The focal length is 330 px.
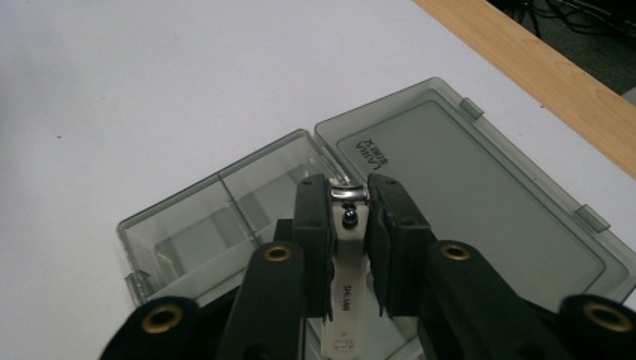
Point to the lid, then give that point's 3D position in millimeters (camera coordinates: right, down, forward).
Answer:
[464,195], at (107, 12, 238)

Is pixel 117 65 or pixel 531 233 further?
pixel 117 65

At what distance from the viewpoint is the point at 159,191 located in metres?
0.24

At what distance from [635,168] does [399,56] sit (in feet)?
0.73

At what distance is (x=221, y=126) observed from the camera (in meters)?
0.27

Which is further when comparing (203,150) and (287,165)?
(203,150)

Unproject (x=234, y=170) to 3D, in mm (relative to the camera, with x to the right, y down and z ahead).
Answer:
(-52, -6, 206)

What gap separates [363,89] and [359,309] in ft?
0.76

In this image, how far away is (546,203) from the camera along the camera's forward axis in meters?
0.24

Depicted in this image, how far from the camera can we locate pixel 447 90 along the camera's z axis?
10.90 inches

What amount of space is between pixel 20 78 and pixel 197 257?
243mm

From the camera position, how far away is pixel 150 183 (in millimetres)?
244

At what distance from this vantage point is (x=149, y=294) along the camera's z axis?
0.18m

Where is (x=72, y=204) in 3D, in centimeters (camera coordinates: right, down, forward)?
(-17.8, 1.8, 23.5)

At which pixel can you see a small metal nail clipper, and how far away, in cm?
[345, 248], 8.7 cm

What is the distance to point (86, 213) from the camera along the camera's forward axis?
23.3 cm

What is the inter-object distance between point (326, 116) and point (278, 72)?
66 millimetres

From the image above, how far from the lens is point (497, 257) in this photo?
218 millimetres

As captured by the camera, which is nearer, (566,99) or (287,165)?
(287,165)
